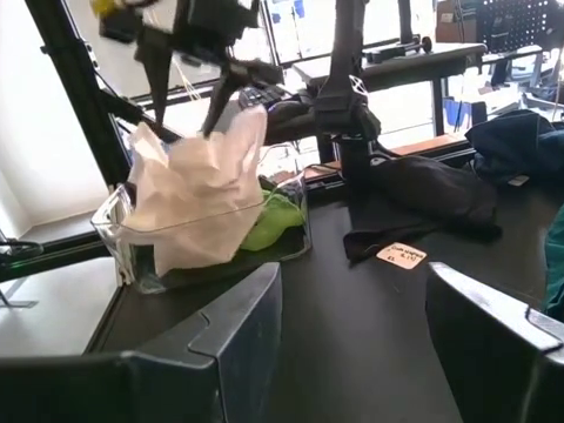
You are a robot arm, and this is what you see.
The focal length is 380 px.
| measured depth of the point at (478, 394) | 0.073 m. |
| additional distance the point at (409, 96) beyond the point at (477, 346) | 2.703 m. |
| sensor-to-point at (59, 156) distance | 3.408 m. |
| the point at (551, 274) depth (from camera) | 0.331 m. |
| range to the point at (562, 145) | 0.485 m. |
